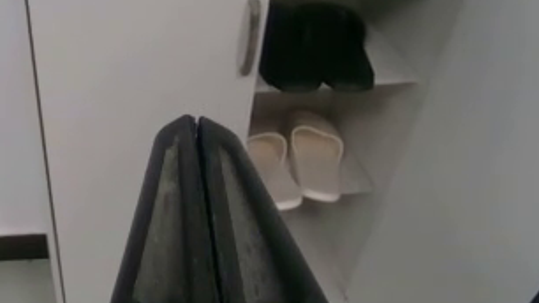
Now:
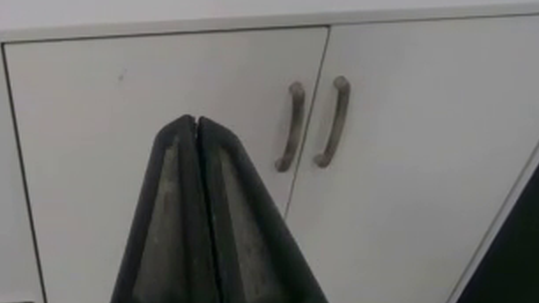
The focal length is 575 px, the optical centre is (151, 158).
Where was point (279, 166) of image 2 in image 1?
[242, 71]
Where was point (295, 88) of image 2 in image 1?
[252, 2]
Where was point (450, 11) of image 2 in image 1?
out of view
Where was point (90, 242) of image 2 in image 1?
[89, 138]
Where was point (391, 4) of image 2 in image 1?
out of view
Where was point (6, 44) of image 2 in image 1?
out of view
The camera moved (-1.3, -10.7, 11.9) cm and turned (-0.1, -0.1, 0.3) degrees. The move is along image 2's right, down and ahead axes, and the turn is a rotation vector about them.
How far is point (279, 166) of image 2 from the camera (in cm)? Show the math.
In image 1: (242, 71)
Lens distortion: small
Without the rotation = (242, 71) rotated by (0.1, 0.1, -0.3) degrees = (243, 69)
Shift in y = 69 - 166 = -97 px
Pixels from centre = 69 - 158 = -89 px
Depth = (focal length · move down - pixels from centre · move ahead) / shift = (575 · (-10.7) - (-89) · 11.9) / (-97) = (-6152.5 - (-1059.1)) / (-97) = -5093.4 / (-97) = 52.5 cm
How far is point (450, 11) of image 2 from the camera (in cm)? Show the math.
In image 1: out of view, so can't triangulate
Depth ≈ 45.6 cm
